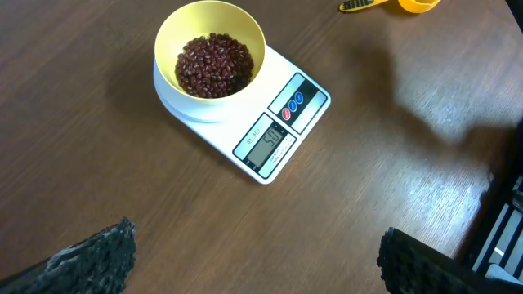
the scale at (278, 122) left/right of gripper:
Right.
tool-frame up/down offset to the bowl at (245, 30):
Up: 59 mm.
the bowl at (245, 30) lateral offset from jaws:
Left: 20 mm.
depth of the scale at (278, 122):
342 mm.
